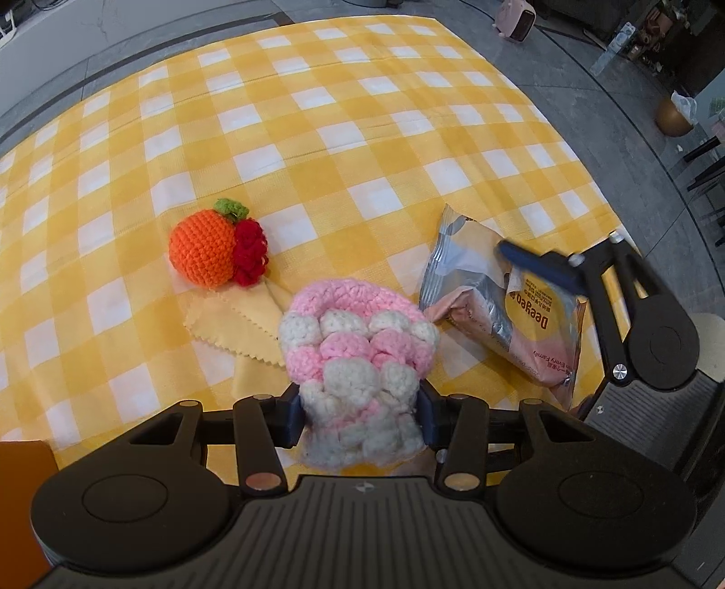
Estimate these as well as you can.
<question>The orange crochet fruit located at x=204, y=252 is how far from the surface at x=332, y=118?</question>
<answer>139 mm</answer>
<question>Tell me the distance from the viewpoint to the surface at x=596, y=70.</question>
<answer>1287 mm</answer>
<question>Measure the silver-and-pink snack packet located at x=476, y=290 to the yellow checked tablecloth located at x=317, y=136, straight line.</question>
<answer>144 mm</answer>
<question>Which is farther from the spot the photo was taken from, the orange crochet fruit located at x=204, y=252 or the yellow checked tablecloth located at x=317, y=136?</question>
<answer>the yellow checked tablecloth</answer>
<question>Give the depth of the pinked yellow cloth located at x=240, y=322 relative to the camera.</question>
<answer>159 mm</answer>
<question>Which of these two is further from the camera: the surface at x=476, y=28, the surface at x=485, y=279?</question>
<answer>the surface at x=476, y=28</answer>
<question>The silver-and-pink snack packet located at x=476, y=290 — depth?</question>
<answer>165 mm</answer>
